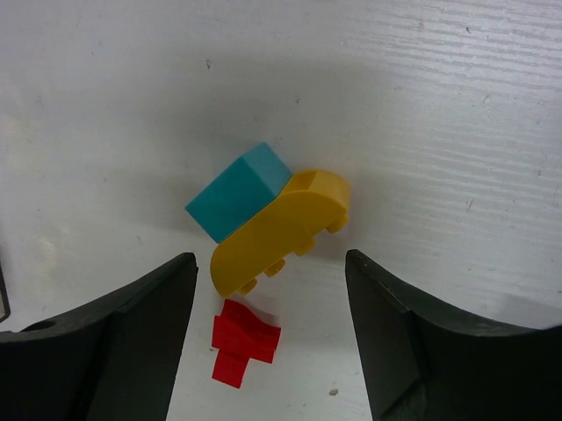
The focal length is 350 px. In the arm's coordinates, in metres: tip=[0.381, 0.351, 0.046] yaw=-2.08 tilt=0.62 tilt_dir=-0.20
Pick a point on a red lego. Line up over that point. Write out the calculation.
Red lego: at (242, 338)
Where the gripper would land: (270, 257)
Gap right in the image: about -0.016 m
Gap up in the image: about -0.045 m
Image right, in the arm's axes = (cos(yaw), sin(yaw)) = (cos(-2.08), sin(-2.08)) = (-0.487, -0.873)
Image up, in the arm's axes = (-sin(yaw), cos(yaw)) = (0.873, -0.487)
Move = gap right * image right + gap up * image up = -0.016 * (-0.487, -0.873) + (-0.045) * (0.873, -0.487) = (-0.031, 0.036) m
Target = tip + move = (0.381, 0.351) + (-0.031, 0.036) = (0.350, 0.387) m
Distance to move = sqrt((-0.031)^2 + 0.036^2) = 0.048 m
Lined up before the move (within 0.02 m)? 0.048 >= 0.02, so no
